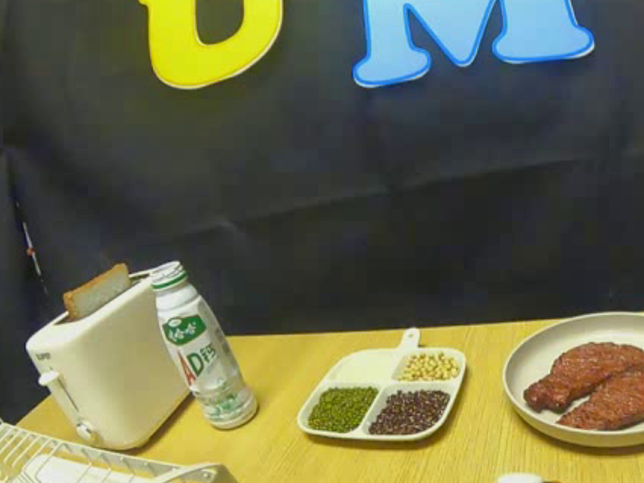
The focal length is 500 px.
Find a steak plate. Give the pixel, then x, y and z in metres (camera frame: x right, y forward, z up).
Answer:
(620, 388), at (0.246, 0.346, -0.144)

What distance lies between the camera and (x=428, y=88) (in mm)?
676

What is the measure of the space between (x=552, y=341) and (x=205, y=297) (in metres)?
0.633

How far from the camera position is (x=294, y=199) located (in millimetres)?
790

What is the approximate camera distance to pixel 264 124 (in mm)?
771

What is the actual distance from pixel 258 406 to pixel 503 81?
578mm

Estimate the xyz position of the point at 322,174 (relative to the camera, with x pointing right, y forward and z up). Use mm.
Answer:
(-4, 764, 116)

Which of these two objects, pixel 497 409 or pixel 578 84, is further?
pixel 578 84

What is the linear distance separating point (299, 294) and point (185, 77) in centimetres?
46.6

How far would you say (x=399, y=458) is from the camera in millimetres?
386

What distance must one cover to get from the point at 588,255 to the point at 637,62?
34.2 centimetres

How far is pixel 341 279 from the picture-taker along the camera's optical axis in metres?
0.805

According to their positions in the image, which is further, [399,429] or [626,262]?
[626,262]

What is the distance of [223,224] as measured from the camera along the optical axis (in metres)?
0.843

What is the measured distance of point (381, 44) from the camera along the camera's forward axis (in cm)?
67.8

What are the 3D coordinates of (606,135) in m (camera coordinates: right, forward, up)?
(0.382, 0.601, 0.184)

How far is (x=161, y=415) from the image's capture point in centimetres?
53.5

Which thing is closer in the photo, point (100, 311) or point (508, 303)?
point (100, 311)
